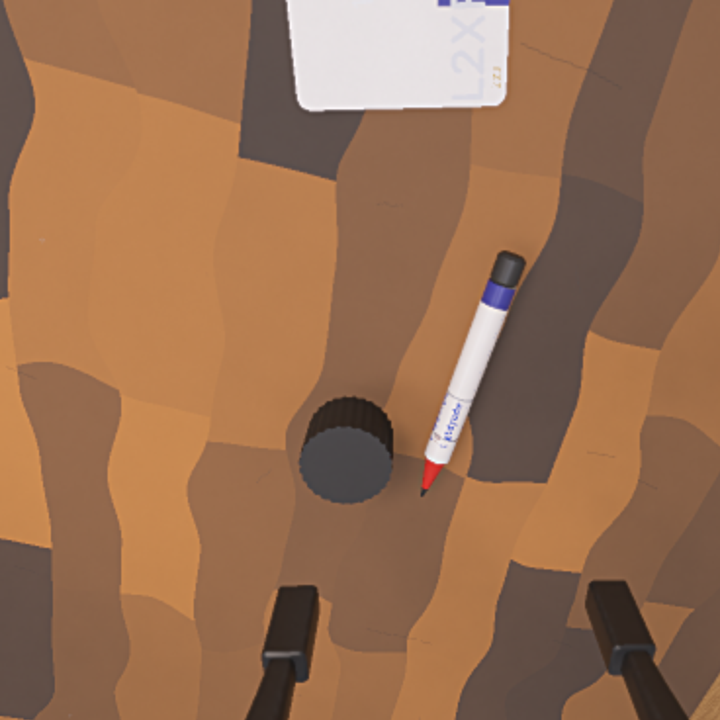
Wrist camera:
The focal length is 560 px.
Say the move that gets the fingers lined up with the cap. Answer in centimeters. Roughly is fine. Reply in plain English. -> 3 centimetres to the left and 1 centimetre up in the gripper frame.
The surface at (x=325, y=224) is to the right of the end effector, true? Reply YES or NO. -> NO.
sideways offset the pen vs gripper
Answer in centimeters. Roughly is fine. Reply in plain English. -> From here, 1 centimetre to the right.
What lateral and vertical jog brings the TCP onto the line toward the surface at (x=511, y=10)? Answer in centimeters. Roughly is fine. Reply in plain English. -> 2 centimetres to the right and 12 centimetres up, roughly.
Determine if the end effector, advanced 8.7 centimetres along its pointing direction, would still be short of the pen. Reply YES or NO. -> NO.
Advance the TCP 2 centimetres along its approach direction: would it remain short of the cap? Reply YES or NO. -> YES.
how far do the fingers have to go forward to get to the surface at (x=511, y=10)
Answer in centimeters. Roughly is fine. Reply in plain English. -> Approximately 7 centimetres.
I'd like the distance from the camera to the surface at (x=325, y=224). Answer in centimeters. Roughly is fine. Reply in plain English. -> 16 centimetres from the camera.
